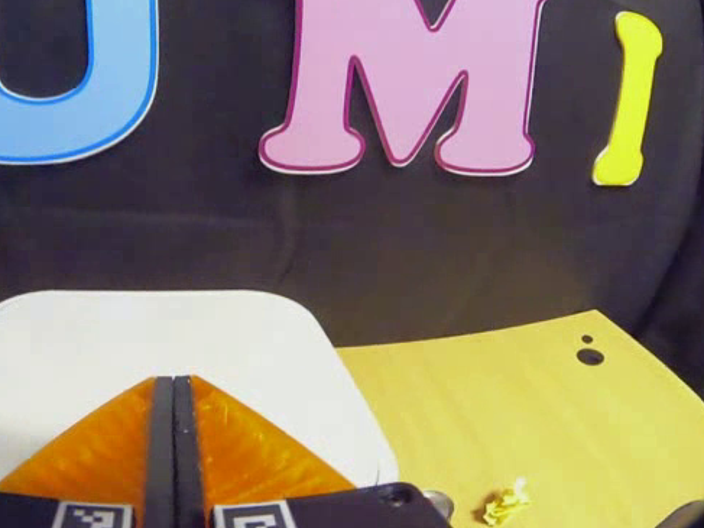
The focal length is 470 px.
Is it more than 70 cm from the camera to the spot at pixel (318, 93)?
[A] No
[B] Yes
A
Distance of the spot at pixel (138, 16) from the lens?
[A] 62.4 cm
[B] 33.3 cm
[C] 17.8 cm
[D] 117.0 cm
B
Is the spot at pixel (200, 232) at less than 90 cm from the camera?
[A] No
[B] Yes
B
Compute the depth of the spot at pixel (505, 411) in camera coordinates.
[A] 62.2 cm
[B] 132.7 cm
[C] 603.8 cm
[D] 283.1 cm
A
